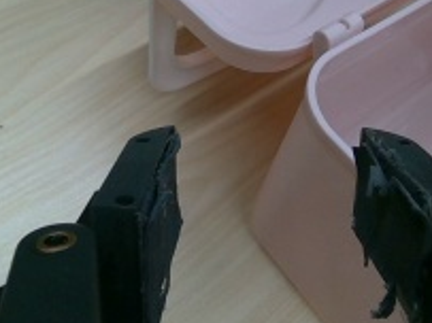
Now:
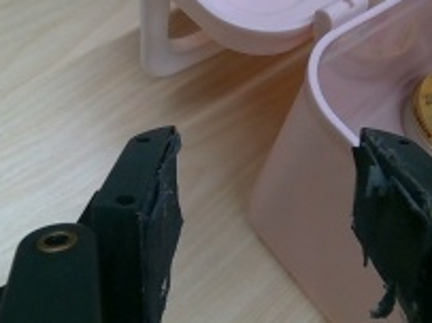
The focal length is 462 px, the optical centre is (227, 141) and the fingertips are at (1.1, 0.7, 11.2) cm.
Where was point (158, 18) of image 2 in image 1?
[165, 35]
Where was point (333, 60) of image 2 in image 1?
[331, 77]
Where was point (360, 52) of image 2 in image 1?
[357, 70]
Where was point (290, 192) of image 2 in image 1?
[291, 202]
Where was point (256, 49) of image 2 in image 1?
[257, 67]
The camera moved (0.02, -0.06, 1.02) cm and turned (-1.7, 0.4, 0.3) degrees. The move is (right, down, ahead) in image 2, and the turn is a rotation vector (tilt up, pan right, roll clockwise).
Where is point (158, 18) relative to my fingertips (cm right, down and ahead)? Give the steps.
In image 1: (165, 35)
Lens distortion: small
With the camera's turn undone = (165, 35) rotated by (1.7, -0.4, -0.3) degrees = (161, 21)
Shift in x = 161 - 158 = 3 px, too small to triangulate
Estimated depth ≈ 23.1 cm
Right of the camera = (x - centre x) * depth / focal length = (158 - 227) * 23.1 / 462 = -3.5 cm
Down from the camera = (y - centre y) * depth / focal length = (18 - 141) * 23.1 / 462 = -6.2 cm
From the fingertips = (right, down, depth) - fingertips = (-3.5, -6.2, 23.1) - (1.1, 0.7, 11.2) = (-4.6, -6.9, 11.9) cm
Would closing now pinch that exact spot? no
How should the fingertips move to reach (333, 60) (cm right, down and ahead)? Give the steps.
In image 1: (331, 77)
Lens distortion: small
With the camera's turn undone = (331, 77) rotated by (1.7, -0.4, -0.3) degrees = (328, 63)
Shift in x = 328 - 333 = -5 px, too small to triangulate
Estimated depth ≈ 18.0 cm
Right of the camera = (x - centre x) * depth / focal length = (333 - 227) * 18.0 / 462 = 4.1 cm
Down from the camera = (y - centre y) * depth / focal length = (60 - 141) * 18.0 / 462 = -3.2 cm
From the fingertips = (right, down, depth) - fingertips = (4.1, -3.2, 18.0) - (1.1, 0.7, 11.2) = (3.0, -3.9, 6.8) cm
Would closing now pinch that exact spot? no
